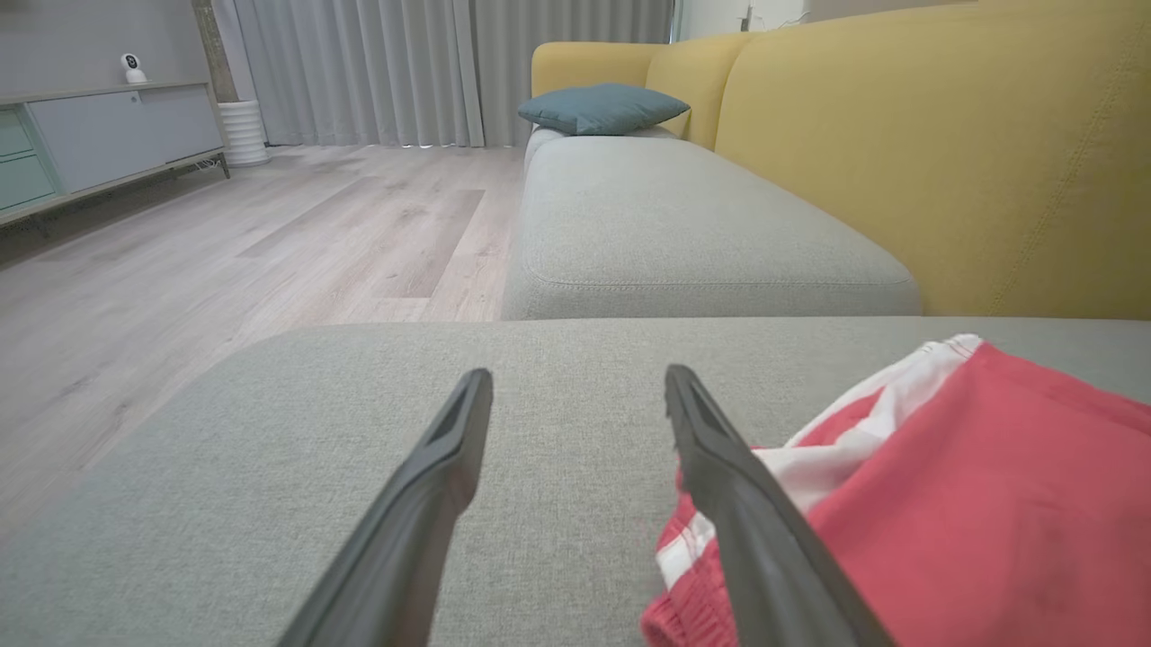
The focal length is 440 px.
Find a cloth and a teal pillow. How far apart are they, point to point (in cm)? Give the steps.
Cloth: at (960, 477), depth ≈ 19.6 cm
Teal pillow: at (609, 109), depth ≈ 148.1 cm
Gap in the image plane ≈ 86.0 cm
Depth gap = 148.1 - 19.6 = 128.5 cm
Total distance = √(gap in the image plane² + depth gap²) = √(86.0² + 128.5²) = 154.6 cm
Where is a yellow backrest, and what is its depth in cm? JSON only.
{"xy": [945, 119], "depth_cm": 58.0}
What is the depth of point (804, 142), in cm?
91.6
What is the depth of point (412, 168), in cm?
266.8
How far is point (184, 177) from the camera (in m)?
2.43
